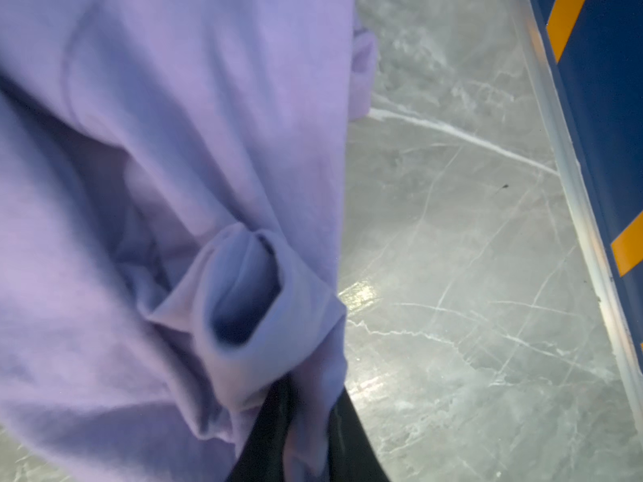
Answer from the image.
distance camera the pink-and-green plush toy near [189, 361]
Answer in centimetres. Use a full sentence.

I don't see the pink-and-green plush toy anywhere in the frame.

Depth of the point at [451, 259] from the viewer in centimetres? Use a full sentence.

Measured from the camera, the point at [451, 259] is 16 cm away.

